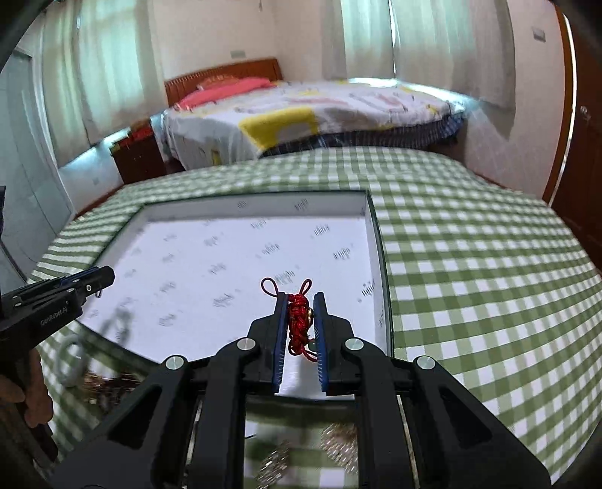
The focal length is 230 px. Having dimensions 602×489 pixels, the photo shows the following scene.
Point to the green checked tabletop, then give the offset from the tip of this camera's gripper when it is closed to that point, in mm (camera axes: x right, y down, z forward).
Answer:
(470,263), offset (173, -15, 62)

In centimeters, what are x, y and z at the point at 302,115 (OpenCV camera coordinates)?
(0.4, -33.6, 54.9)

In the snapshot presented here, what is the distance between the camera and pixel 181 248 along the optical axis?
255mm

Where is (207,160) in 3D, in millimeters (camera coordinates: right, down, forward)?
(-355, -308, 788)

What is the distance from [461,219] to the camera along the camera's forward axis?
0.245 meters

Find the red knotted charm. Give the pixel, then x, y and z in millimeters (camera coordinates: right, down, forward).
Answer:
(298, 322), at (-1, 41, 116)

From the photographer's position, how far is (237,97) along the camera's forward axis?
143.7cm

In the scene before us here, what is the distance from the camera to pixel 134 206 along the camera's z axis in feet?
1.240

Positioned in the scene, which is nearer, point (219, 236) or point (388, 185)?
point (219, 236)

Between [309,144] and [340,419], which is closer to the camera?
[340,419]

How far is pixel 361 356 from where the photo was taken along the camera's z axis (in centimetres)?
7.0

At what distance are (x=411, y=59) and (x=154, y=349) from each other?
1.825 m

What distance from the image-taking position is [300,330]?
0.114 metres

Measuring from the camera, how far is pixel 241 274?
0.215m

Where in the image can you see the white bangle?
(70, 359)

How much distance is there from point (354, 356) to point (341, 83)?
1820 millimetres

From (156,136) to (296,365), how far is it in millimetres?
2452

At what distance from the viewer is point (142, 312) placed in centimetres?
18.6

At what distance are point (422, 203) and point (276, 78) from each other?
9.208 ft

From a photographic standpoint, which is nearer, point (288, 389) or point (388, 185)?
point (288, 389)
